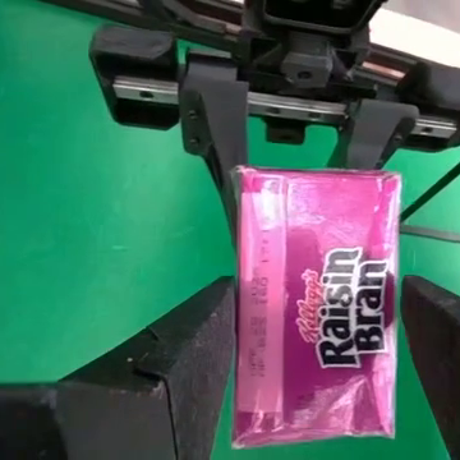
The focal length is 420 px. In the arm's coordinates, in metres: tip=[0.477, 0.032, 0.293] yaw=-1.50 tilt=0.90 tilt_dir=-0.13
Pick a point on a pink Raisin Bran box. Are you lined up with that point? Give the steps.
Pink Raisin Bran box: at (316, 215)
Spot straight below the gripper: (330, 298)
Gap right in the image ≈ -0.008 m
Gap up in the image ≈ 0.018 m
Image right, in the arm's axes = (cos(yaw), sin(yaw)) = (cos(-1.50), sin(-1.50)) = (0.071, -0.997)
Image up, in the arm's axes = (-sin(yaw), cos(yaw)) = (0.997, 0.071)
Move = gap right × image right + gap up × image up = -0.008 × (0.071, -0.997) + 0.018 × (0.997, 0.071) = (0.017, 0.009) m
Goal = tip + move = (0.477, 0.032) + (0.017, 0.009) = (0.494, 0.041) m
Distance to move = √(0.017² + 0.009²) = 0.019 m
Lined up (within 0.02 m)? 0.019 < 0.02, so yes
